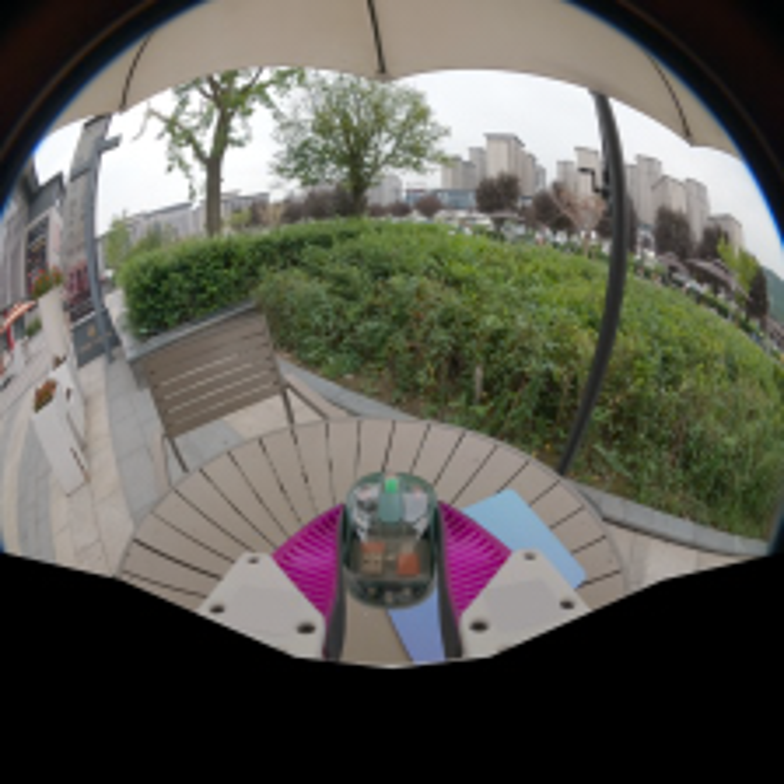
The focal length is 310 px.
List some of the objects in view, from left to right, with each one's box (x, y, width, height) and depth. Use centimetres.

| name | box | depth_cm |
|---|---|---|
| green hedge | [119, 220, 249, 116] | 257.0 |
| brown slatted chair | [144, 308, 202, 164] | 93.4 |
| light blue paper | [388, 490, 196, 172] | 41.0 |

